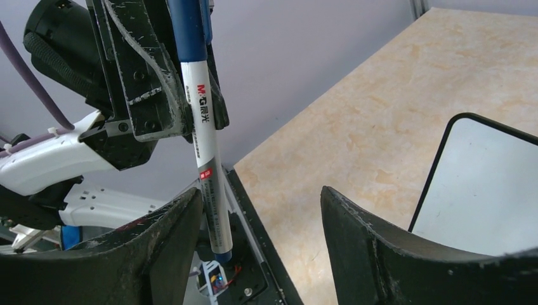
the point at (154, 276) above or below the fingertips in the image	Below.
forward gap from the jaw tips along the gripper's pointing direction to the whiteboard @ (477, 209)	0.06 m.
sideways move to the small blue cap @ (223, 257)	Left by 0.02 m.
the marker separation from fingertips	0.09 m.
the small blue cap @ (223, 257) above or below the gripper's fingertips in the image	Below.
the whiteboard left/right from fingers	Right by 0.22 m.
